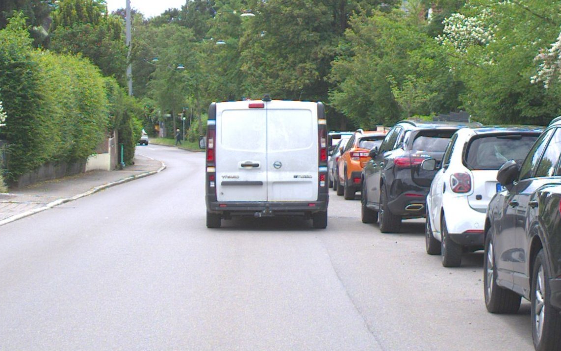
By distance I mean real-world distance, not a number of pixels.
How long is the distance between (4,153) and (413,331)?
2722cm

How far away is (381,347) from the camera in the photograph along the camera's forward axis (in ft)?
37.3

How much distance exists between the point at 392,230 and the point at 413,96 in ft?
162

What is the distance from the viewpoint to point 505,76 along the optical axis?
108 ft

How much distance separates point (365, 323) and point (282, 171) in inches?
459

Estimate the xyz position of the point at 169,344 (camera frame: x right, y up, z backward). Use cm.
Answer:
(-75, -114, -1142)

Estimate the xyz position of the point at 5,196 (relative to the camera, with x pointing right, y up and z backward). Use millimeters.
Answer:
(-5621, -419, -34359)

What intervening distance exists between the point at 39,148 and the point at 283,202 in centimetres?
1912

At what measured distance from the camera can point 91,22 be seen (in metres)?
66.6

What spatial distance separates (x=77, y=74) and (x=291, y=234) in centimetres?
2498

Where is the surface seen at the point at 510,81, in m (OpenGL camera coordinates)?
(4.64, 1.89, -33.94)

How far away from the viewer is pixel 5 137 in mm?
38384

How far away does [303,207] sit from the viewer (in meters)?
24.2

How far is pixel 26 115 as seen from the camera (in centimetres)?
4199

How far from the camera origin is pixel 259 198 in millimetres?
24292

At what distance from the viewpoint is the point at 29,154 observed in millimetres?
42215

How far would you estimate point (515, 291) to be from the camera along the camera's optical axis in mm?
13336
